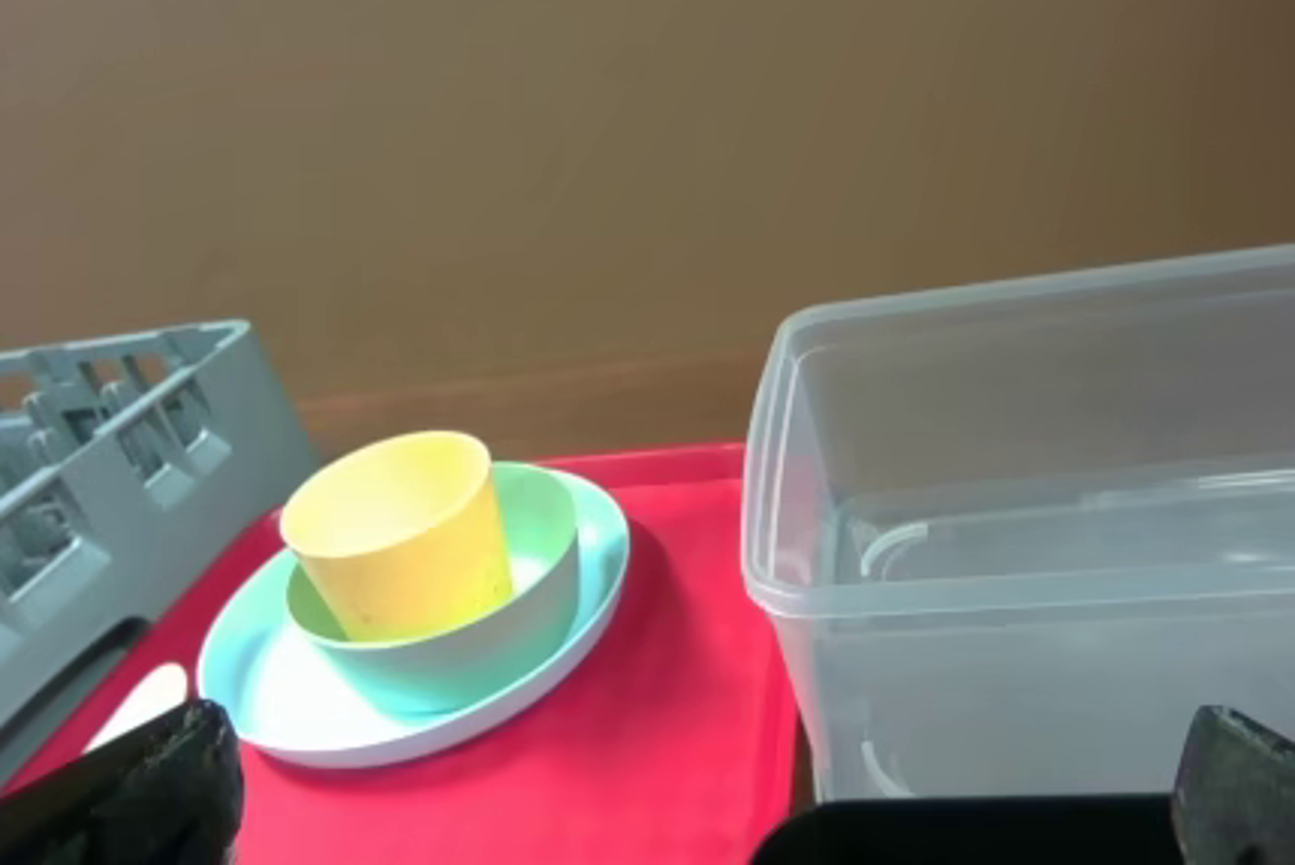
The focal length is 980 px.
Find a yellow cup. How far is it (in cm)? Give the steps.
Location: (393, 519)
Edges: (298, 557), (502, 518)
Size in pixels = sqrt((502 - 298)^2 + (557 - 518)^2) = 208 px
Actual size: about 6.8 cm
Distance = focal length * actual size / size in pixels = 980 * 6.8 / 208 = 32.0 cm
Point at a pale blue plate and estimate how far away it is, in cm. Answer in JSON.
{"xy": [305, 715], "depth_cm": 37.6}
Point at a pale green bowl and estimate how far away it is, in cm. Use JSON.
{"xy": [438, 670], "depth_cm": 34.7}
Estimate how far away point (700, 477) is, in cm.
48.9
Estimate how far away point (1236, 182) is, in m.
0.557
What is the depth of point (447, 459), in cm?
36.6
